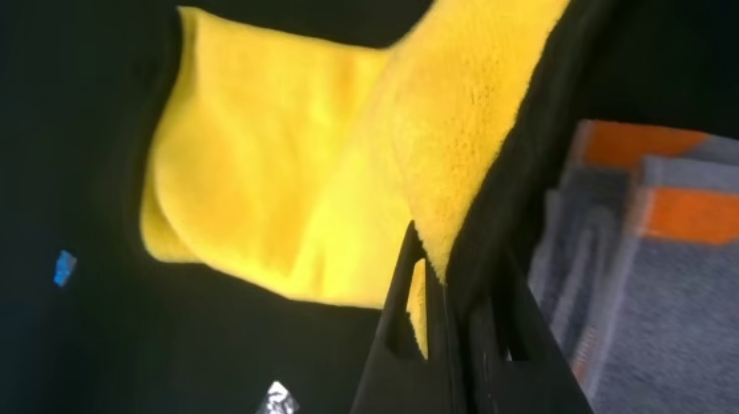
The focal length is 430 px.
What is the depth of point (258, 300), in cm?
26.4
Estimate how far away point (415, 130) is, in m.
0.123
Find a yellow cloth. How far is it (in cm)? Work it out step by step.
Location: (327, 141)
Endpoints: (354, 47), (354, 304)
Span in the image = 304 - 47 = 257 px
True span: about 14.4 cm
Depth = focal length * true span / span in the image = 430 * 14.4 / 257 = 24.1 cm
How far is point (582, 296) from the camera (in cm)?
19.4
